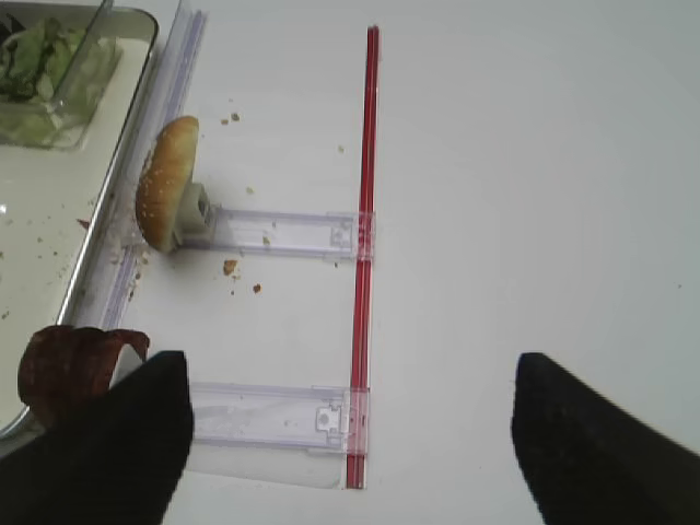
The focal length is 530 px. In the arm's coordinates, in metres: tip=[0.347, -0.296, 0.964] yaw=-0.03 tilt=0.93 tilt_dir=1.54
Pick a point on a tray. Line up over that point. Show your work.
Tray: at (51, 190)
Where the gripper would land: (344, 503)
Offset right in the image ~ -0.220 m
Offset up in the image ~ 0.208 m
Image right, in the arm's axes = (cos(yaw), sin(yaw)) = (cos(-0.03), sin(-0.03)) = (1.000, -0.030)
Image up, in the arm's axes = (-sin(yaw), cos(yaw)) = (0.030, 1.000)
Move = offset right * image right + offset up * image up = -0.220 * (1.000, -0.030) + 0.208 * (0.030, 1.000) = (-0.214, 0.215) m
New position = tip + move = (0.347, -0.296) + (-0.214, 0.215) = (0.133, -0.081) m
Distance to move = sqrt((-0.214)**2 + 0.215**2) = 0.303 m
Lined up before the move (within 0.02 m)? 0.303 >= 0.02, so no
